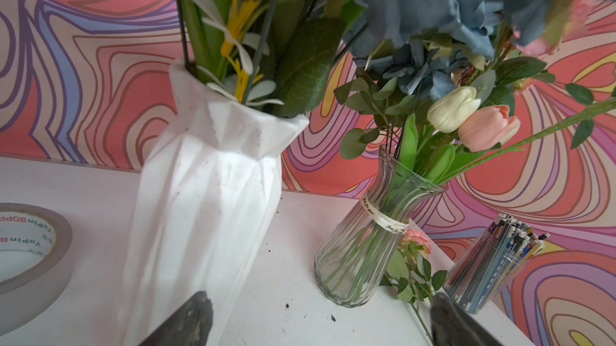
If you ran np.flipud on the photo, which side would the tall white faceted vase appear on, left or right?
left
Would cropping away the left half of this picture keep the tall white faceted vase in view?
no
